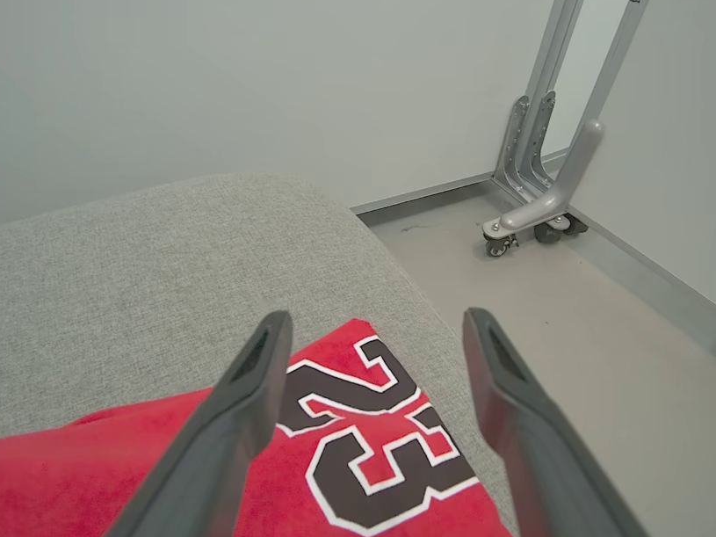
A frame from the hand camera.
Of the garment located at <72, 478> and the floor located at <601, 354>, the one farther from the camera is the floor.
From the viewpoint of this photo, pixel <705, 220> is 0.59 m away.
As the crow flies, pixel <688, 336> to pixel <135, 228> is 0.83 m.
